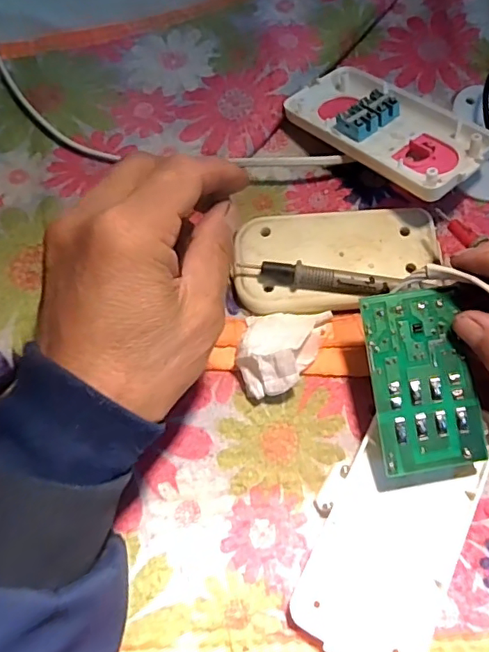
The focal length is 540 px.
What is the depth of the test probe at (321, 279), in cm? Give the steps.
Opposite edges: (258, 269), (390, 291)
Actual span ≈ 7.1 cm
Apparent span = √((390 - 258)² + (291 - 269)²) = 134 px
Depth = focal length · actual span / apparent span = 540 · 7.1 / 134 = 28.6 cm
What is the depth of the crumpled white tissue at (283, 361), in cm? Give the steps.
Opposite edges: (329, 311), (249, 398)
Actual span ≈ 6.2 cm
Apparent span = √((329 - 249)² + (398 - 311)²) = 118 px
Depth = focal length · actual span / apparent span = 540 · 6.2 / 118 = 28.4 cm
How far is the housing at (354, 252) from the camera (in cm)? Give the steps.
Opposite edges: (232, 269), (442, 256)
Actual span ≈ 11.7 cm
Apparent span = √((442 - 232)² + (269 - 256)²) = 210 px
Depth = focal length · actual span / apparent span = 540 · 11.7 / 210 = 30.1 cm
